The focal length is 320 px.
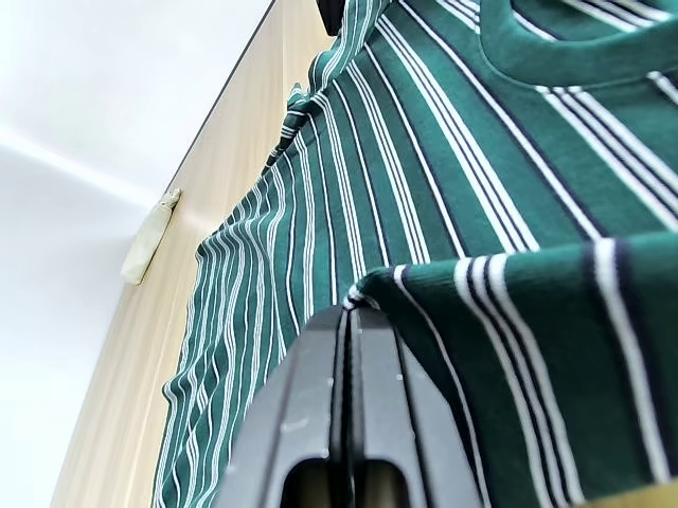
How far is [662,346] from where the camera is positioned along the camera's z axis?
0.07 m

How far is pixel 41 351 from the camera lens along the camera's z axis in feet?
2.03

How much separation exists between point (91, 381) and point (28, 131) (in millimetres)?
611

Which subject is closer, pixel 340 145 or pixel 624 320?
pixel 624 320

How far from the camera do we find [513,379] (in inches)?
2.75

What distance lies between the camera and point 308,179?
0.24 m

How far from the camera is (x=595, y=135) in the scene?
0.344ft

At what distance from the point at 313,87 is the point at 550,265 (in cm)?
27.8

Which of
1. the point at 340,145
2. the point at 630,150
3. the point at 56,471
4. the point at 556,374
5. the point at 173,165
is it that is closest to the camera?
the point at 556,374

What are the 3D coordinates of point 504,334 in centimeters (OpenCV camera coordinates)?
(3.6, 1.3, 7.1)

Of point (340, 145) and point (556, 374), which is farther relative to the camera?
point (340, 145)

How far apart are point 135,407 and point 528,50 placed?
1.577 ft

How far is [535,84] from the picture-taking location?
125mm

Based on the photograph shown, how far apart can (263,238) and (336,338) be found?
0.18m

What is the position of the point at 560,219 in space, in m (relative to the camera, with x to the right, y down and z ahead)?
(0.070, -0.019, 0.104)

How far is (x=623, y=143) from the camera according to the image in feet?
0.32

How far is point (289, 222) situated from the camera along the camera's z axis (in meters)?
0.23

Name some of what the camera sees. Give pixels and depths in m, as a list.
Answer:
- small pale scrap (148, 234): 0.650 m
